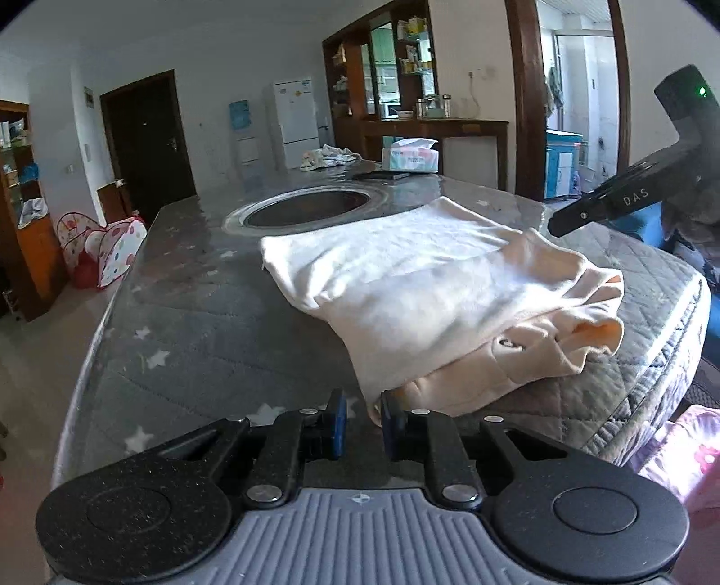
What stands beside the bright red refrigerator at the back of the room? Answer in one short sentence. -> The refrigerator is white, not red, and a water dispenser with a blue bottle stands beside it.
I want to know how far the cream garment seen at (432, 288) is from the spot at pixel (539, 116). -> 2.42 metres
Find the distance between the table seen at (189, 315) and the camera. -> 0.31 metres
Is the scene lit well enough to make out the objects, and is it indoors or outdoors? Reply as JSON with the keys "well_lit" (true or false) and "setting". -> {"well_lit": true, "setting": "indoors"}
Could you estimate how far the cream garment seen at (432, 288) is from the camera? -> 0.25 metres
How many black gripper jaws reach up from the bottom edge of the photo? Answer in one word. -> Two
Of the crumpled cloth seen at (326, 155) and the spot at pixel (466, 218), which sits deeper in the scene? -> the crumpled cloth seen at (326, 155)
